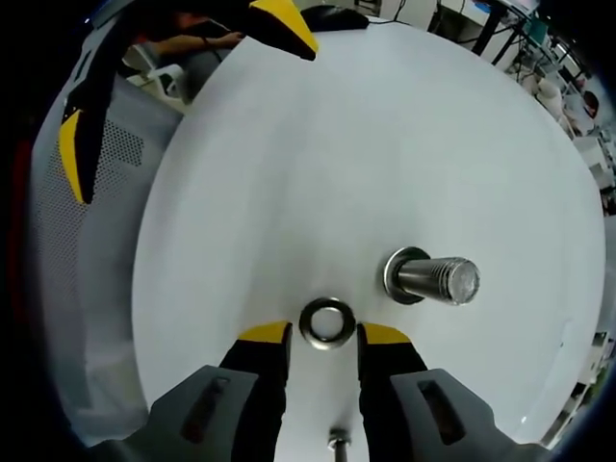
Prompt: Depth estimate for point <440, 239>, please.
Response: 12.9 cm

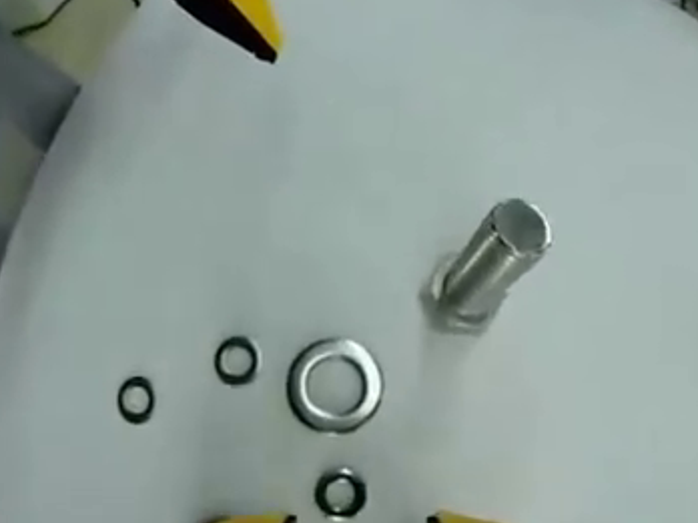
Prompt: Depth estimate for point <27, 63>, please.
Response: 18.1 cm

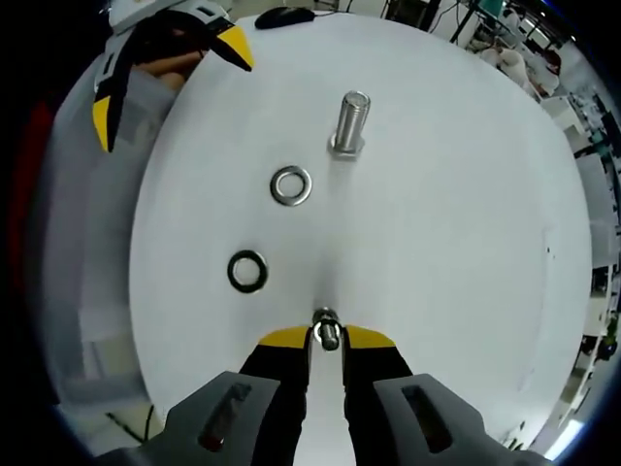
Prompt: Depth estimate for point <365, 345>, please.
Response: 8.3 cm

